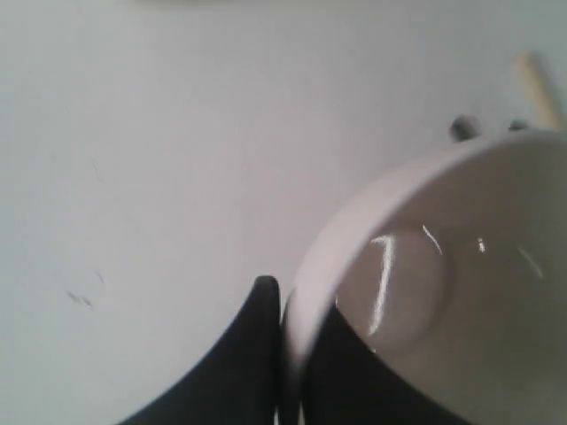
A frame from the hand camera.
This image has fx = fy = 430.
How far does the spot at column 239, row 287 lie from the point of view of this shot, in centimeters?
27.1

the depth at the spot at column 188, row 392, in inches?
2.6

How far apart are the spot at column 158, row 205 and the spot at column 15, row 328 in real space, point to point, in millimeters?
108

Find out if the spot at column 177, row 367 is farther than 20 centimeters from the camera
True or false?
true

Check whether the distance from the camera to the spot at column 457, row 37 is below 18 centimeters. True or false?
false

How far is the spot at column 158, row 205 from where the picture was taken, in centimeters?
26.9

